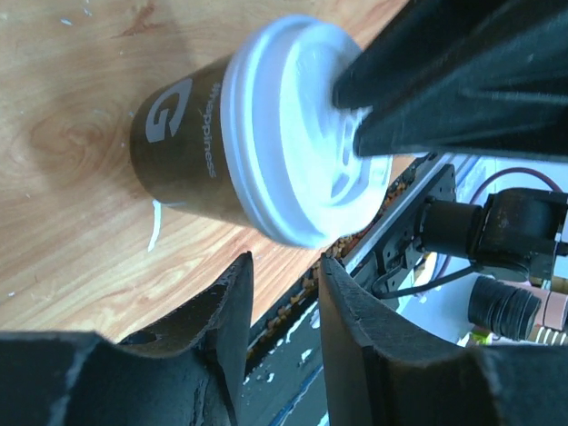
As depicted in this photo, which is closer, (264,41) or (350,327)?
(350,327)

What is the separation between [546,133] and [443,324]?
0.536 m

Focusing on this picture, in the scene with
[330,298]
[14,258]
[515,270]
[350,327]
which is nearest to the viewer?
[350,327]

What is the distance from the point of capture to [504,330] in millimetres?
656

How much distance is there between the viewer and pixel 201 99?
14.8 cm

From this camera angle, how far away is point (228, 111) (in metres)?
0.121

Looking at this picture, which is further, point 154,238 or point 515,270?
point 515,270

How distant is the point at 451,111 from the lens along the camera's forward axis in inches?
4.79

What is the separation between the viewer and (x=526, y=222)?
1.205ft

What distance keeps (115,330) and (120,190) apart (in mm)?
74

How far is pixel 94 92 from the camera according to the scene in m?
0.181

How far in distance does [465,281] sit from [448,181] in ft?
0.794

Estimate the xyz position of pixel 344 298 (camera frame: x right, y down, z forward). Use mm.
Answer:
(16, 22, 100)

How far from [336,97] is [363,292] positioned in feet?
0.233

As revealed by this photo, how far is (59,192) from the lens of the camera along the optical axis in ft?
0.580

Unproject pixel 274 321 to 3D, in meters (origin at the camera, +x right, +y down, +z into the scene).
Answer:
(-0.008, 0.087, 0.311)

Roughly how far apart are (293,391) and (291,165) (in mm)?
269

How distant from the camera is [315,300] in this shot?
34.1cm

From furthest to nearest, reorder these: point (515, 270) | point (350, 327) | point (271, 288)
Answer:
point (515, 270)
point (271, 288)
point (350, 327)

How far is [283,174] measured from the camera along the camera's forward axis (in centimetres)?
12.1

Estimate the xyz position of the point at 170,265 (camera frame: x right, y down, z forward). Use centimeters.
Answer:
(-6.5, 3.0, 22.5)

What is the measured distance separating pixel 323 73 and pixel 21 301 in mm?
159
